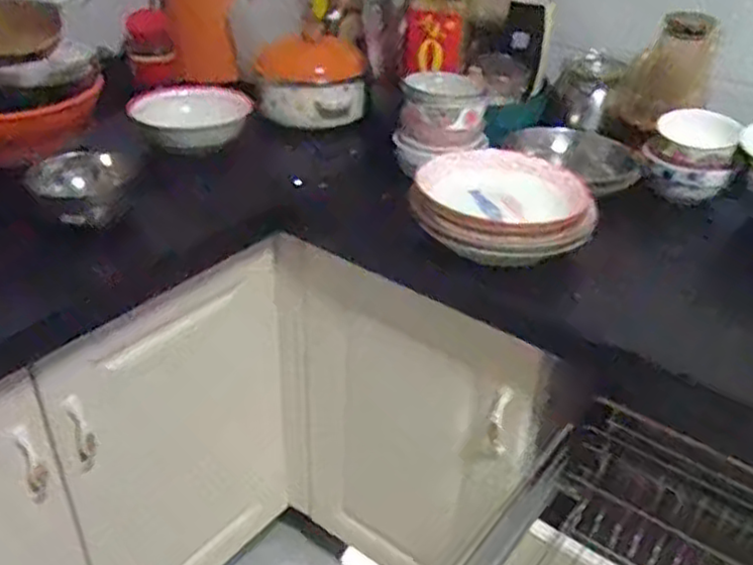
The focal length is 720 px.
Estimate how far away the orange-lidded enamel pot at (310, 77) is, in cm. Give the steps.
Endpoints: (256, 82), (365, 82)
Real size: about 17.4 cm
Size in the image = 365 - 256 = 109 px
Distance from the camera = focal length * real size / size in the image = 720 * 17.4 / 109 = 114.9 cm
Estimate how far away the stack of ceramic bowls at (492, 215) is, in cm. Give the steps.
Endpoints: (409, 207), (597, 207)
Real size: about 22.4 cm
Size in the image = 597 - 409 = 188 px
Distance from the camera = focal length * real size / size in the image = 720 * 22.4 / 188 = 85.8 cm
